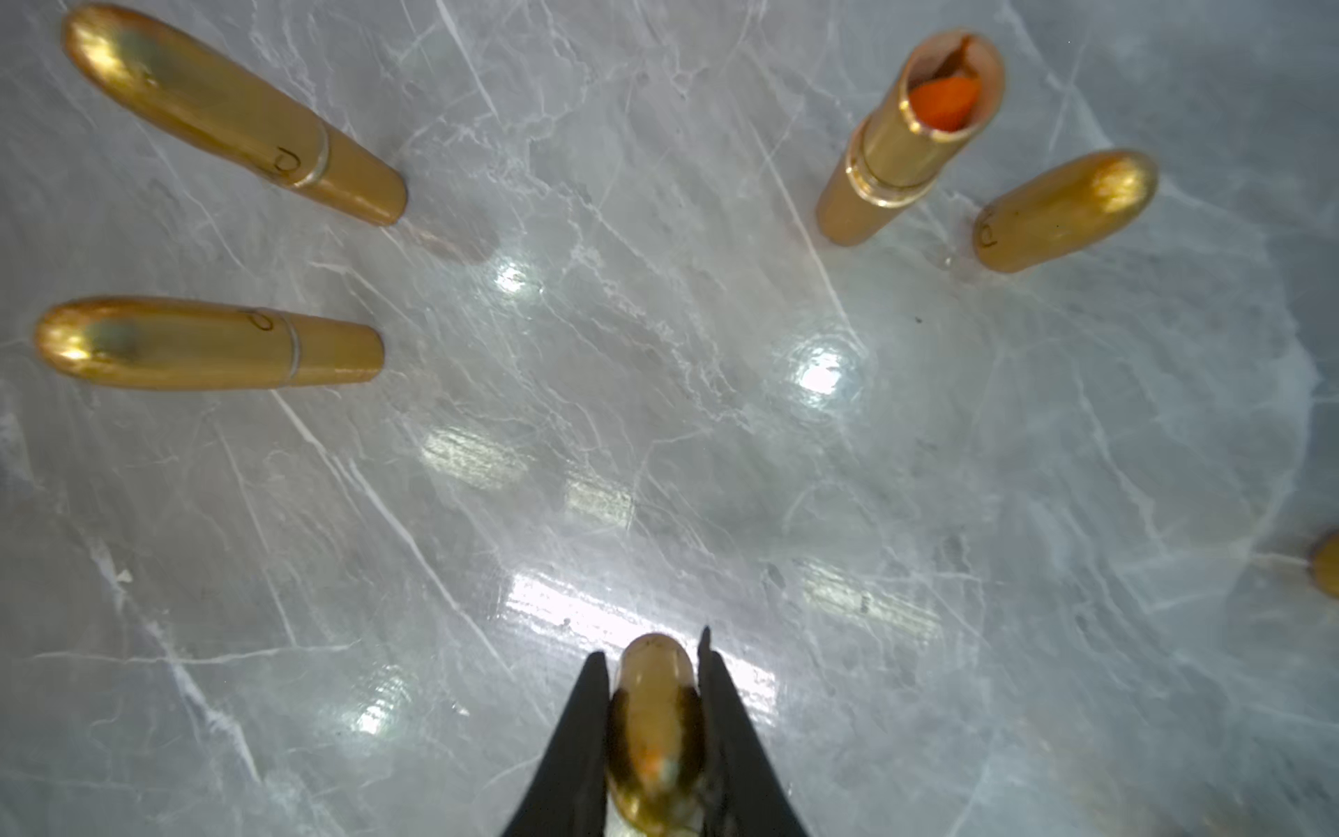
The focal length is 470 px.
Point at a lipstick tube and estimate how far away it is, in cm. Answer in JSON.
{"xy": [169, 79], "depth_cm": 8.6}
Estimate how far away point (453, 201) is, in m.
0.148
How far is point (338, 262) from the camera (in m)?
0.154
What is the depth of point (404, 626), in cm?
15.9
